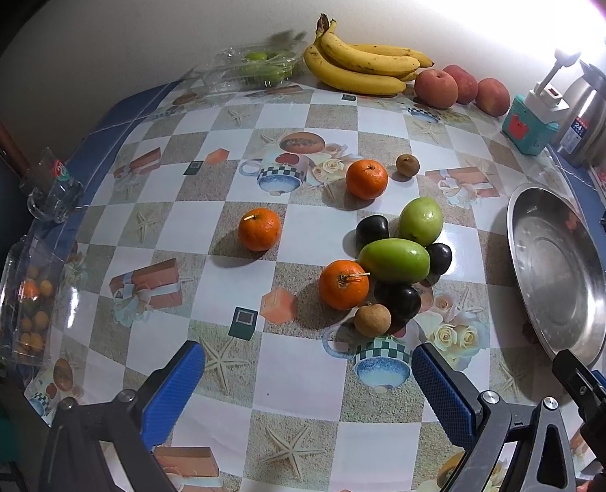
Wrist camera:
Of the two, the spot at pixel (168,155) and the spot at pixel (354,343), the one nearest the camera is the spot at pixel (354,343).
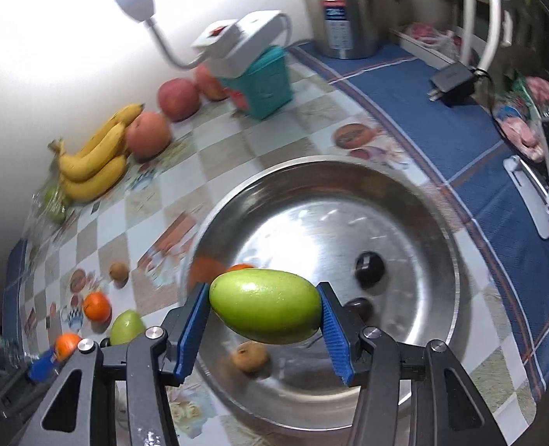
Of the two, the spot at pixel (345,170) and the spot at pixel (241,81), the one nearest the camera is the spot at pixel (345,170).
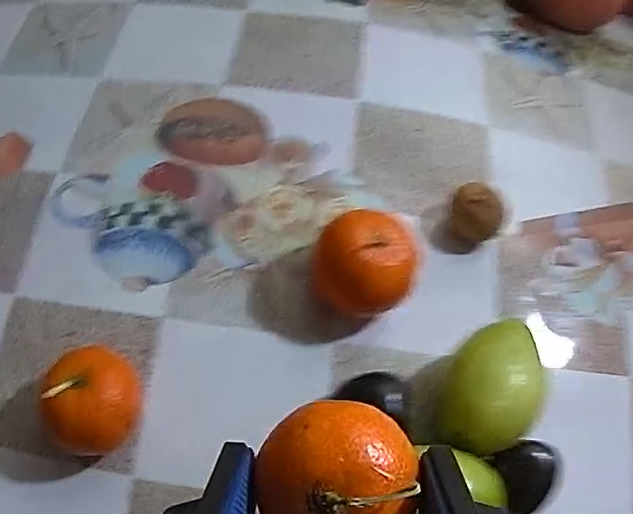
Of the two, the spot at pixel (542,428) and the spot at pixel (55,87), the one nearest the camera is the spot at pixel (542,428).
